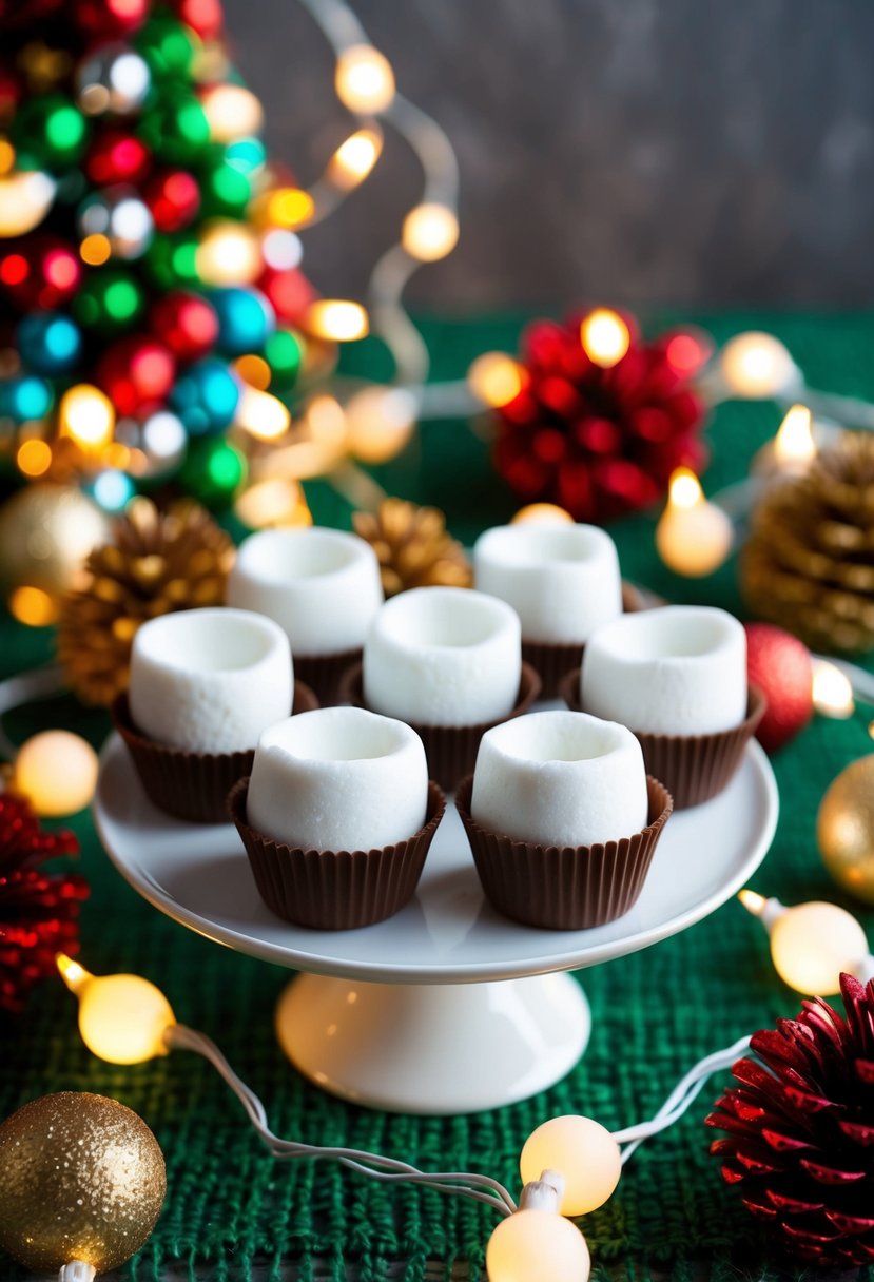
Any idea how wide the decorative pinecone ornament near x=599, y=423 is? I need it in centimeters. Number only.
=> 7
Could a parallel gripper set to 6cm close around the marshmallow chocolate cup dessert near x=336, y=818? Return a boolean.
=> true
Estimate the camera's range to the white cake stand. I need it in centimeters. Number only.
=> 48
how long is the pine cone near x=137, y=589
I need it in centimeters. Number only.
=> 6
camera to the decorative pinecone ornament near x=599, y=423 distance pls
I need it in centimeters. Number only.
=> 78
